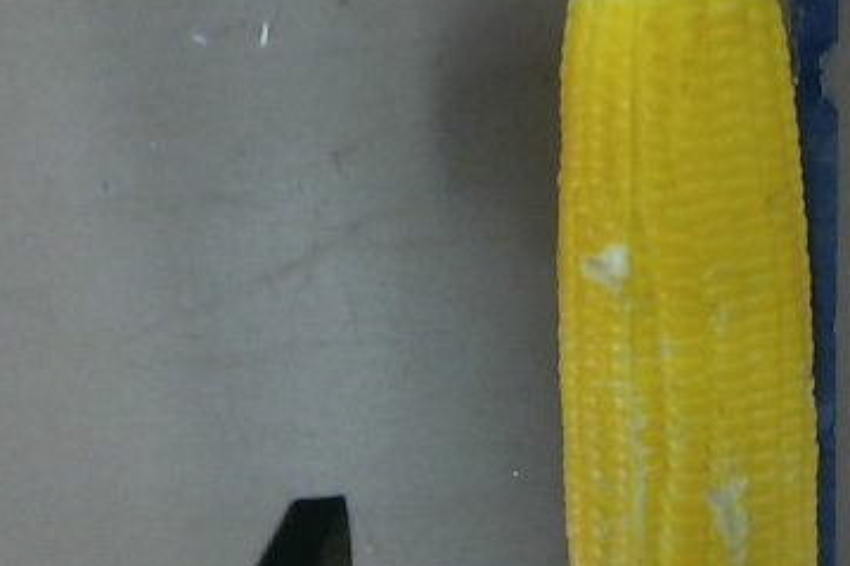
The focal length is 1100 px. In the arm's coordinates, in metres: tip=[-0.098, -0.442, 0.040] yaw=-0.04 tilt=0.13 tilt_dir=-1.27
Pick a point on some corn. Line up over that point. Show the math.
Corn: pixel (683, 219)
Where the gripper would land: (654, 406)
Offset right in the picture ≈ 0.005 m
Offset up in the picture ≈ 0.034 m
Picture right, in the arm's axes = (cos(yaw), sin(yaw)) = (cos(-0.04), sin(-0.04)) = (0.999, -0.040)
Picture up, in the arm's axes = (-sin(yaw), cos(yaw)) = (0.040, 0.999)
Move = offset right × picture right + offset up × picture up = 0.005 × (0.999, -0.040) + 0.034 × (0.040, 0.999) = (0.006, 0.034) m
Target = tip + move = (-0.098, -0.442) + (0.006, 0.034) = (-0.092, -0.408) m
Length of the move = √(0.006² + 0.034²) = 0.035 m
Lined up to begin with (within 0.02 m)? 0.035 ≥ 0.02, so no
